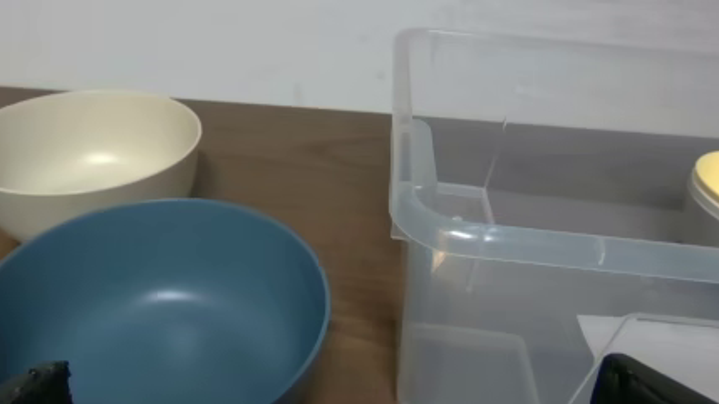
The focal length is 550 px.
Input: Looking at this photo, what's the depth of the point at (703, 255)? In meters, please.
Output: 0.198 m
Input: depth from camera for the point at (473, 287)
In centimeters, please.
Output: 21.2 cm
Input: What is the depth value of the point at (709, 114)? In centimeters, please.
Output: 43.0 cm
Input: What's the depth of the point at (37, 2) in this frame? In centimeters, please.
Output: 55.4 cm
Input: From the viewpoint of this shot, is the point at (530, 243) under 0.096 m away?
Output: no
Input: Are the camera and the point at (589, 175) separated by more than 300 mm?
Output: yes
